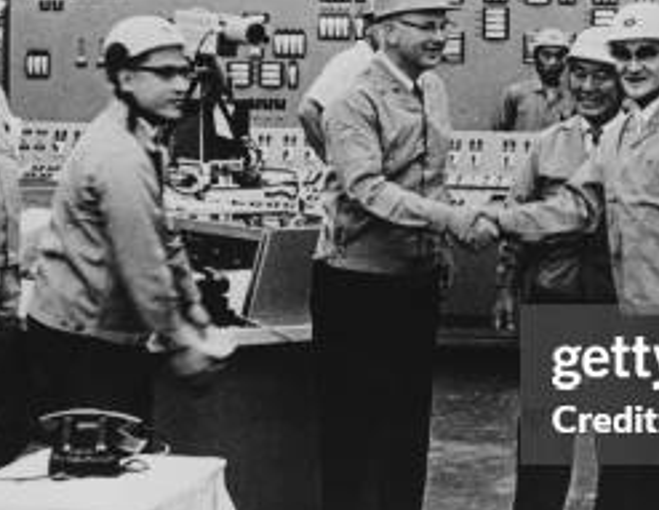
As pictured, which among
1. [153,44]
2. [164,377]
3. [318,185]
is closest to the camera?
[153,44]

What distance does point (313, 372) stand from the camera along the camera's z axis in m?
5.08

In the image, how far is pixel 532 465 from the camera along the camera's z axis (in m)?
4.95

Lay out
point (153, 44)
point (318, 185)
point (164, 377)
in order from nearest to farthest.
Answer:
point (153, 44), point (164, 377), point (318, 185)

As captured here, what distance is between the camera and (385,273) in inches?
183

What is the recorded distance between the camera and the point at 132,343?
4.05m

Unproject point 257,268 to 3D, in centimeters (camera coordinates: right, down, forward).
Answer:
(-20, 4, 503)

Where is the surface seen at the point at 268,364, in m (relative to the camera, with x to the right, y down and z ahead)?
(-0.17, 0.31, 4.98)

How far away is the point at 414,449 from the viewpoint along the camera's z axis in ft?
15.7

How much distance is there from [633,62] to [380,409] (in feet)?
3.85

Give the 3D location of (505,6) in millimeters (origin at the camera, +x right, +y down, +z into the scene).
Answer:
(827, -1165, 8218)

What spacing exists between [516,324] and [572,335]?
603 millimetres

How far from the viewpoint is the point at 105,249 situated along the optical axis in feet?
13.2

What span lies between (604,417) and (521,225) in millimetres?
544

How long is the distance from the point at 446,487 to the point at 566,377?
0.87 m

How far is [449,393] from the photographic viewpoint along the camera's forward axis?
7.47 meters

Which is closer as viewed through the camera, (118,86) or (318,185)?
(118,86)

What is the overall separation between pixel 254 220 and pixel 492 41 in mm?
2104

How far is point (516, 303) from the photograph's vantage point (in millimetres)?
5297

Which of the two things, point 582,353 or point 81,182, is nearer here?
point 81,182

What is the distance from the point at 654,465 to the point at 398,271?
2.74 feet

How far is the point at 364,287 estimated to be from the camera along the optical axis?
466cm

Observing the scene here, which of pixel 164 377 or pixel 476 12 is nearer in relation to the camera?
pixel 164 377
